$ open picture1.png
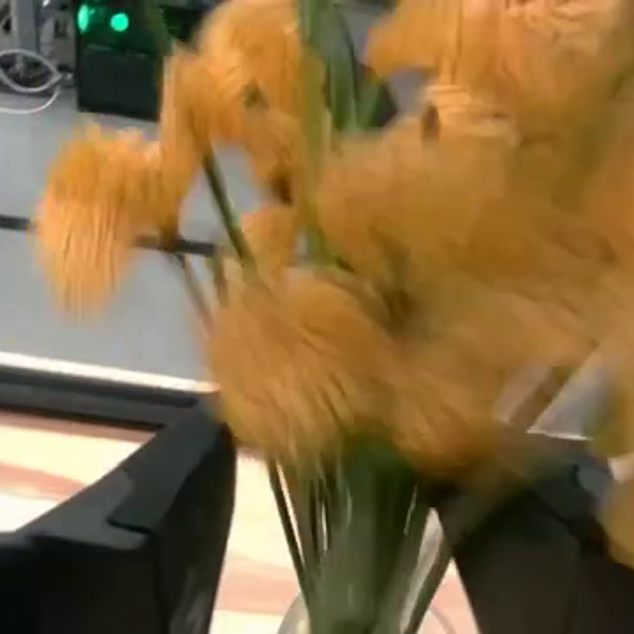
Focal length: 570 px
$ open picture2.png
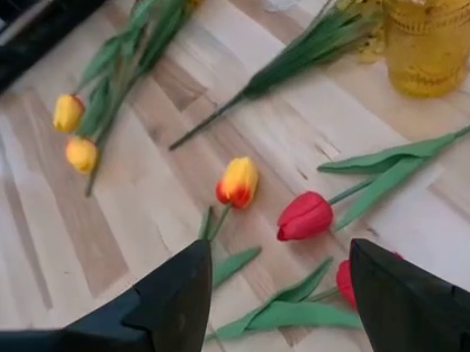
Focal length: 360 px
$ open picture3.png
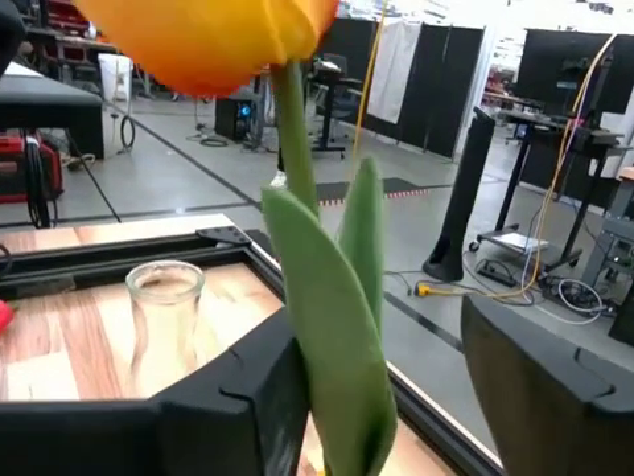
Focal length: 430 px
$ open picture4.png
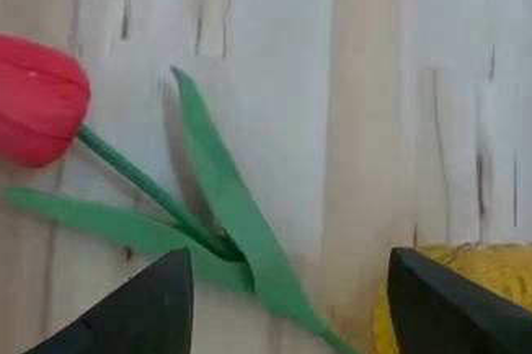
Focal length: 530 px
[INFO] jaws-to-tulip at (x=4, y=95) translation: 2.9 inches to the left / 1.1 inches up / 1.6 inches forward
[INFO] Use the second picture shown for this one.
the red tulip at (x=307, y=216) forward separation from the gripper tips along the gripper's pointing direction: 5.8 inches
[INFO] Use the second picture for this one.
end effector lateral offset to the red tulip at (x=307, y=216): 1.3 inches to the right
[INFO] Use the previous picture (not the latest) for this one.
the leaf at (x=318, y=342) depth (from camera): 3.1 inches
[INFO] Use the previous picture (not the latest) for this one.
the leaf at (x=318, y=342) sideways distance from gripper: 0.7 inches to the left
